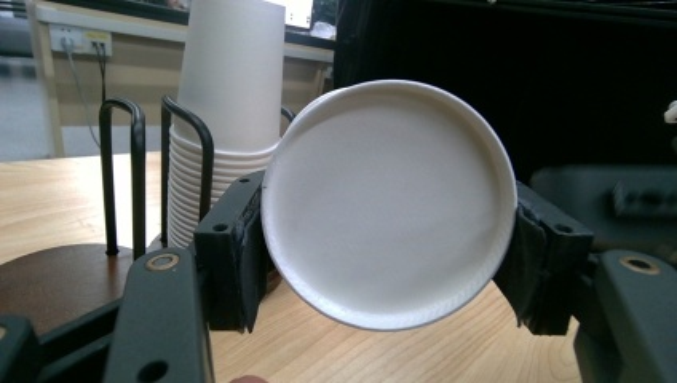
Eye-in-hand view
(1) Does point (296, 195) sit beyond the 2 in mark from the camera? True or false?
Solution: True
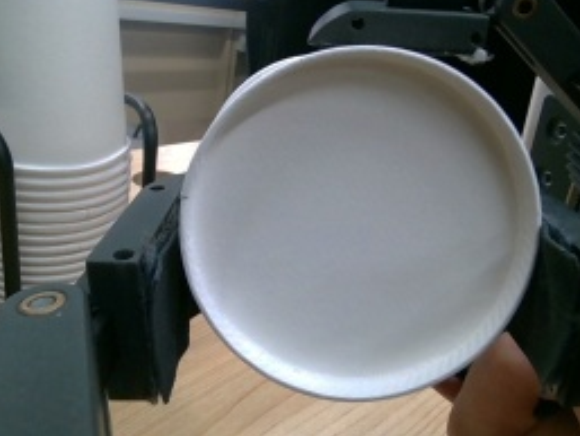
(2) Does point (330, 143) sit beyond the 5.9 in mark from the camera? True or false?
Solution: False
